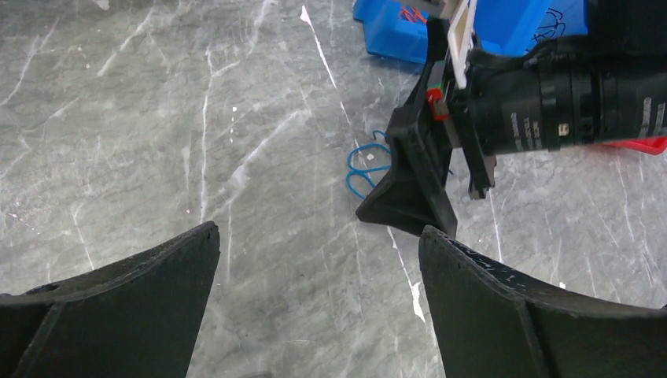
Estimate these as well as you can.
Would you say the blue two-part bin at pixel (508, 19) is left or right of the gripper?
Right.
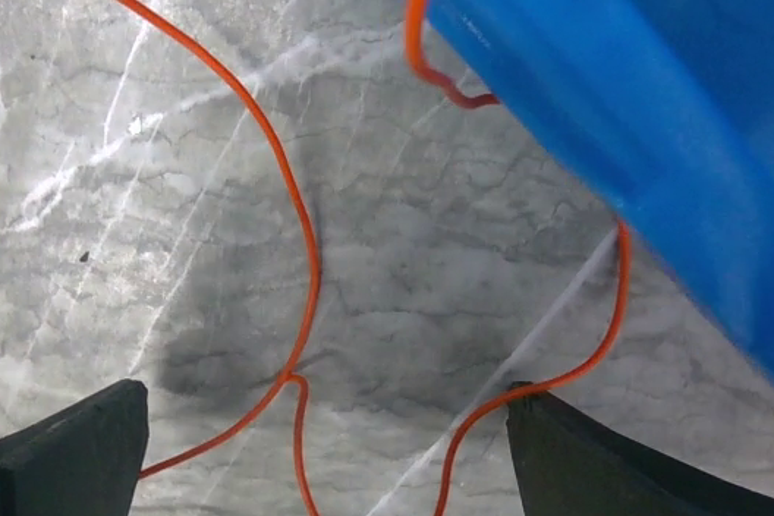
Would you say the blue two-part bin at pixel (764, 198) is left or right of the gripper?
Right.
